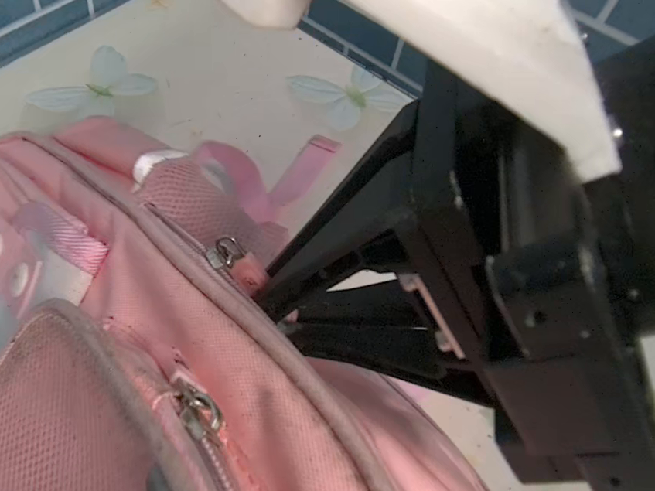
Prompt: I need to know if point 118,39 is closer than 200 millimetres to the camera.
a: Yes
b: No
Response: b: No

Prompt: How far away does point 523,327 sit from the point where this was shot?
a: 93 millimetres
b: 193 millimetres
c: 134 millimetres
d: 278 millimetres
Response: a: 93 millimetres

Prompt: Give me the depth of point 512,403.
a: 106 millimetres
b: 38 millimetres
c: 178 millimetres
d: 63 millimetres
Response: a: 106 millimetres

Prompt: At what distance from the camera does point 441,226 appear?
a: 110 millimetres
b: 227 millimetres
c: 471 millimetres
Response: a: 110 millimetres

Prompt: How far off is point 141,100 from whoever took this picture?
a: 255 millimetres
b: 74 millimetres
c: 472 millimetres
d: 138 millimetres
Response: c: 472 millimetres

